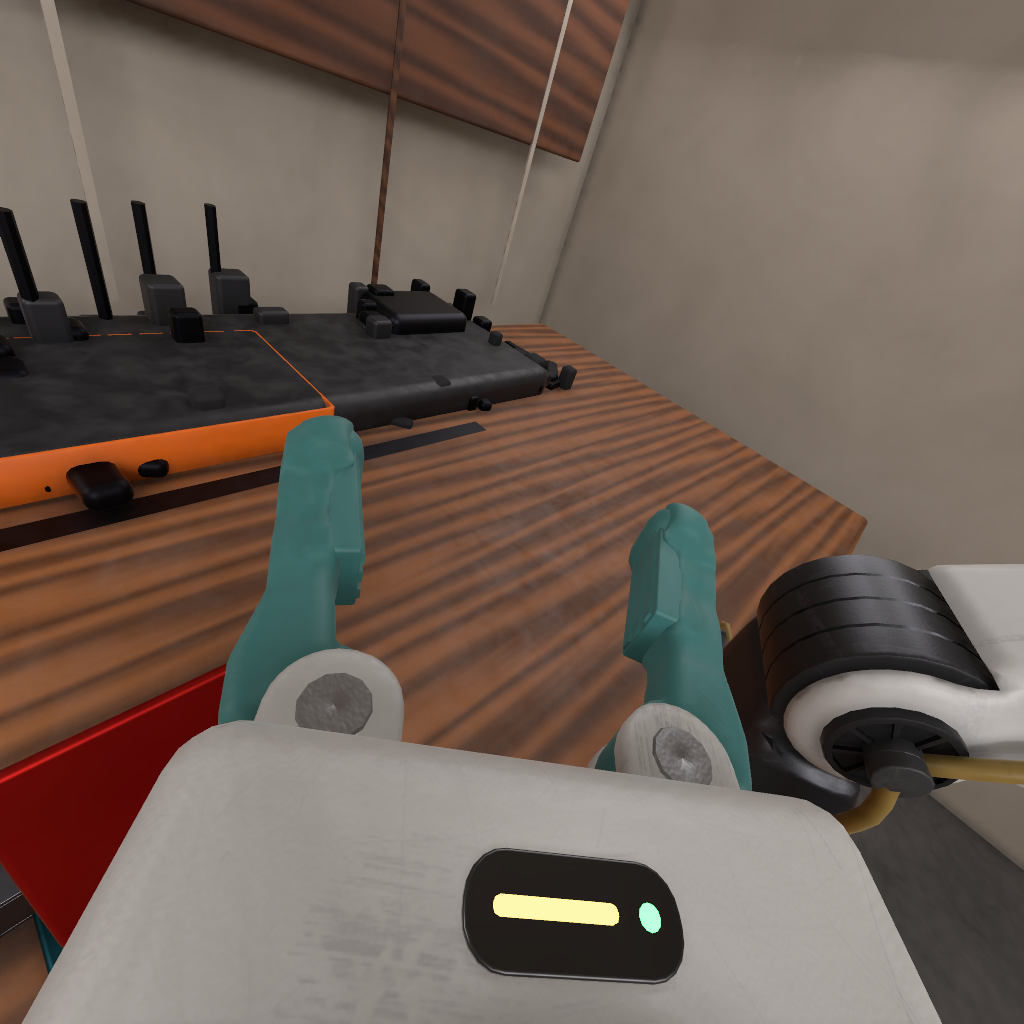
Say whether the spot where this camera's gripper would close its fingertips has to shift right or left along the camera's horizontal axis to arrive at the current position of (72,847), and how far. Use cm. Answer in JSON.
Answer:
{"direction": "left", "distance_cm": 22.8}

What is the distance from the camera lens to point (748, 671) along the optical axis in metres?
0.187

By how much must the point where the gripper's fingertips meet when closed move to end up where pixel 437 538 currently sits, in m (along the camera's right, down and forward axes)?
(-0.104, 0.042, 0.542)

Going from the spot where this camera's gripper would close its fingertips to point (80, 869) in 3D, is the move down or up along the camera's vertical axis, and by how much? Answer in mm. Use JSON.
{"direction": "down", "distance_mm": 196}

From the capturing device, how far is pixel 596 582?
691 millimetres

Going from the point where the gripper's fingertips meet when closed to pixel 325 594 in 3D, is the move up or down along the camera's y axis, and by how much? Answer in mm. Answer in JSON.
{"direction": "down", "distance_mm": 18}

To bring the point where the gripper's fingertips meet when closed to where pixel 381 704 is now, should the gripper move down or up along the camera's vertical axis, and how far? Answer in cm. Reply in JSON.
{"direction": "down", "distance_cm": 3.0}

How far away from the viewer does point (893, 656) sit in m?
0.139

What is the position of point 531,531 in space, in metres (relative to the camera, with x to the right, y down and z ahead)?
(0.030, 0.030, 0.737)

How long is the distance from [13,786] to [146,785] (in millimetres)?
59

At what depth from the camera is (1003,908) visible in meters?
1.429

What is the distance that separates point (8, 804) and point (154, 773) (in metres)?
0.058

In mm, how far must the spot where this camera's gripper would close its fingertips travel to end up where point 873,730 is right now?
133

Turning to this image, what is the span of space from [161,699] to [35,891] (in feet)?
0.344

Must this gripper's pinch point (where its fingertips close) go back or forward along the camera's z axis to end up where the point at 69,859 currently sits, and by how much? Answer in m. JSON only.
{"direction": "forward", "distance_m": 0.124}

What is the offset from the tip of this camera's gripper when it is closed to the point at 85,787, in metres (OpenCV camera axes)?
(-0.218, 0.146, 0.119)

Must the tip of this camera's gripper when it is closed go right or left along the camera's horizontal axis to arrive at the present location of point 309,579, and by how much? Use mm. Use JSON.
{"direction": "left", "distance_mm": 32}

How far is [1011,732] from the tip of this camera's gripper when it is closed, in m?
0.159

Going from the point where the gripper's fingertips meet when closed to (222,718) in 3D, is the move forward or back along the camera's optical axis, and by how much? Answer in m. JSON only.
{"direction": "back", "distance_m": 0.064}

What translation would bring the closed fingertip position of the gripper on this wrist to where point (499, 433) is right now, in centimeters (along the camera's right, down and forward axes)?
(-2.4, -15.2, 82.0)
